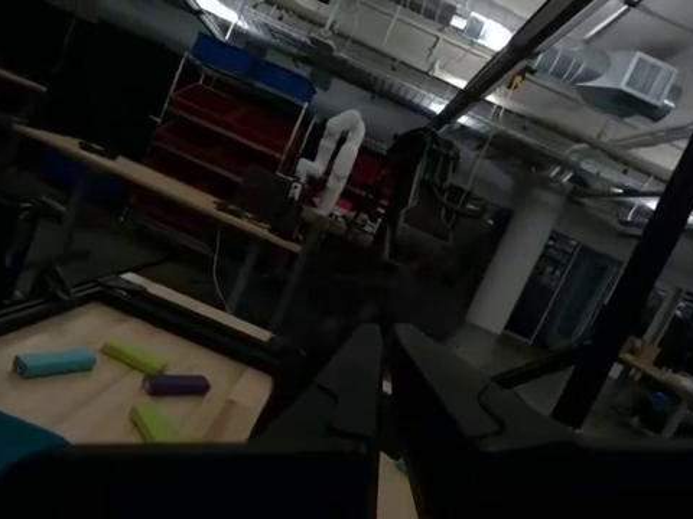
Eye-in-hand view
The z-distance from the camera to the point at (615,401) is 438.5cm.
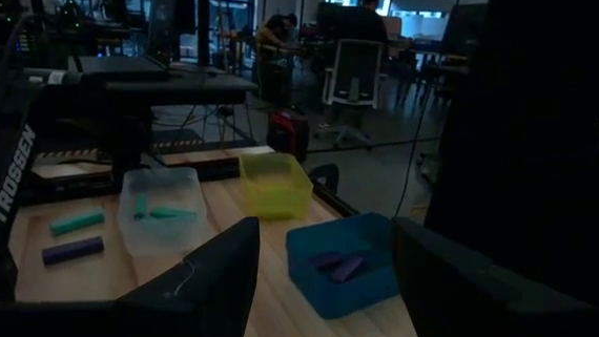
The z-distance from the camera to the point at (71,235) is 53.5cm.
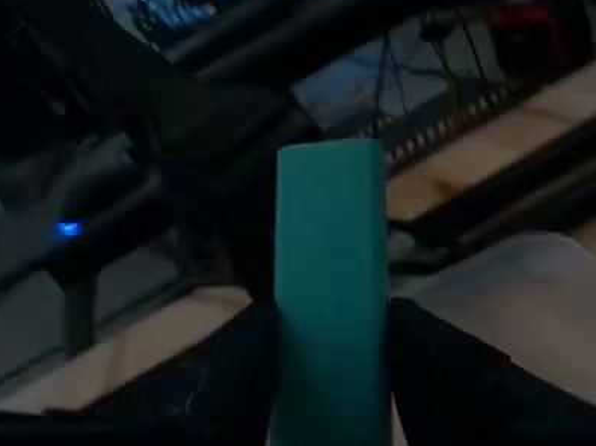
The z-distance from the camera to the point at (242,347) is 7.8cm.
